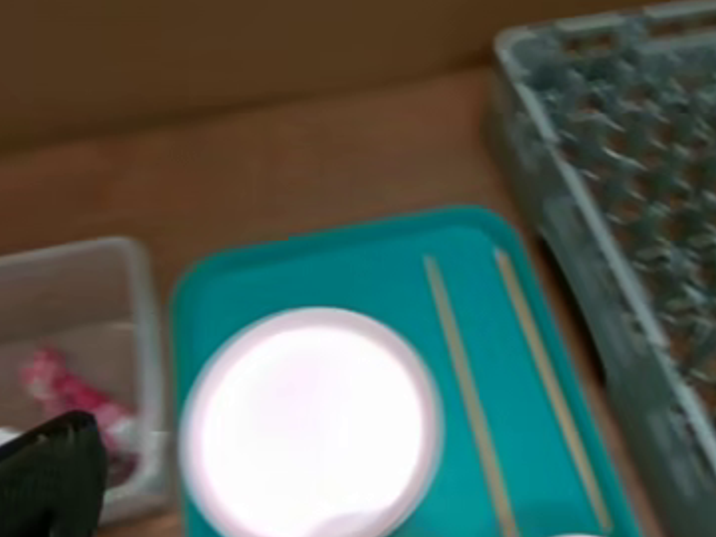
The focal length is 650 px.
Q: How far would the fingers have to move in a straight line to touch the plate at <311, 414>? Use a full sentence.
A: From the fingertips, the distance to the plate at <311, 414> comes to 42.2 centimetres.
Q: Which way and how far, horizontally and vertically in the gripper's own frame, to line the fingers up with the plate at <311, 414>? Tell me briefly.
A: It's 8.1 centimetres left and 27.9 centimetres down.
